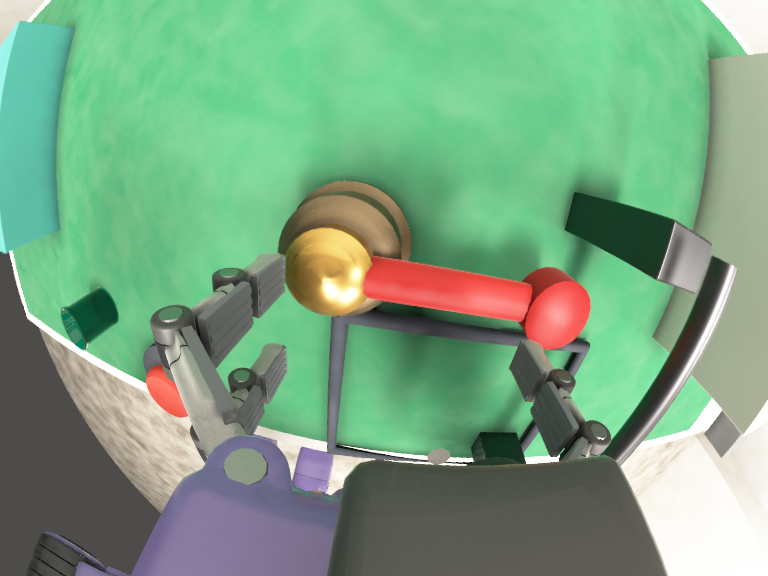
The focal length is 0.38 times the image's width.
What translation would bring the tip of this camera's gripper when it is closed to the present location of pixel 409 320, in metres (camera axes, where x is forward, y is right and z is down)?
(0.122, 0.014, 0.004)

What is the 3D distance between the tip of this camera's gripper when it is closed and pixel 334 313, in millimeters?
57

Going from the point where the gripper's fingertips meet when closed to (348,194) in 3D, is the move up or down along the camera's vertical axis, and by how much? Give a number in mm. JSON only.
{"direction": "up", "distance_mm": 94}

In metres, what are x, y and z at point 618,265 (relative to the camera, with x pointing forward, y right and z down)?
(0.249, 0.260, -0.025)

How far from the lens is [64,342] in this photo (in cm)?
40.6

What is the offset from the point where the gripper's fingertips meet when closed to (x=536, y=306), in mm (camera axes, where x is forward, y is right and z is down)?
(19, 88, -15)

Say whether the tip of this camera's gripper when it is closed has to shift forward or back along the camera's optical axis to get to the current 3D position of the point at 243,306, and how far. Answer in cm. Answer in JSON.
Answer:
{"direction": "back", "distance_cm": 5.3}

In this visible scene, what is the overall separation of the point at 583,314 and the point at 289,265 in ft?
0.648

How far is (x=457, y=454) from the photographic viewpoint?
1.239 feet

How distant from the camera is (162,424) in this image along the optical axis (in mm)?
1897

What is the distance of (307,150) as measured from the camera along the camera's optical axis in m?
0.229

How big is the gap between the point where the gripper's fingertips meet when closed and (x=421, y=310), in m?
0.135

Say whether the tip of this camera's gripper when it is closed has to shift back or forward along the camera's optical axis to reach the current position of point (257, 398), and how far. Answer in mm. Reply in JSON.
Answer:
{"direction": "back", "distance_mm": 31}

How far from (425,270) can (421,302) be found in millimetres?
20

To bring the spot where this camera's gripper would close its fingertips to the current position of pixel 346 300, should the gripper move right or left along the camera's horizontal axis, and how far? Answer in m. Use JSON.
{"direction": "left", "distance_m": 0.034}

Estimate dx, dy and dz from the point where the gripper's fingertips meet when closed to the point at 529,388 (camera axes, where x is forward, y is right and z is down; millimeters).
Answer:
(-25, 62, 23)

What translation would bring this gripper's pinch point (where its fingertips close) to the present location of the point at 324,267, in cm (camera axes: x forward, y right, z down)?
(1.7, -4.5, -3.9)

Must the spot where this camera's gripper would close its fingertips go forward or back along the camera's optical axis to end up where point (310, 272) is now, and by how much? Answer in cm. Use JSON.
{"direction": "forward", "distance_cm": 1.9}

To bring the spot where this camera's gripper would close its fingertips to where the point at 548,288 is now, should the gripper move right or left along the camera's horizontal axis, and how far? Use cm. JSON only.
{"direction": "right", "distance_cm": 9.6}
